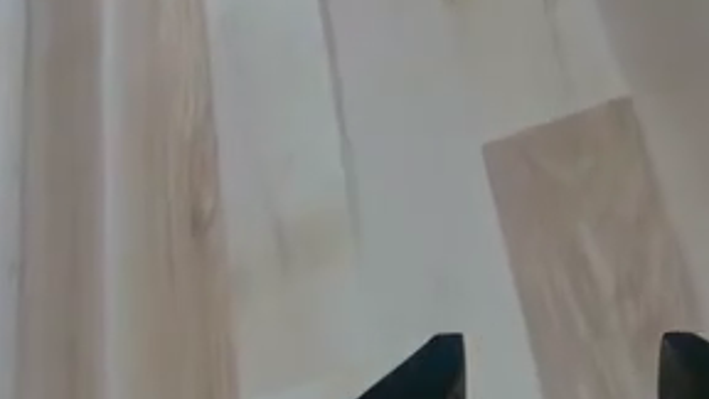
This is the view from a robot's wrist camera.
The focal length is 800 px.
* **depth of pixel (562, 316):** 20.7 cm.
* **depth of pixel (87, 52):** 32.2 cm.
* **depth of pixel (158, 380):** 25.1 cm.
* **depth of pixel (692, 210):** 20.4 cm.
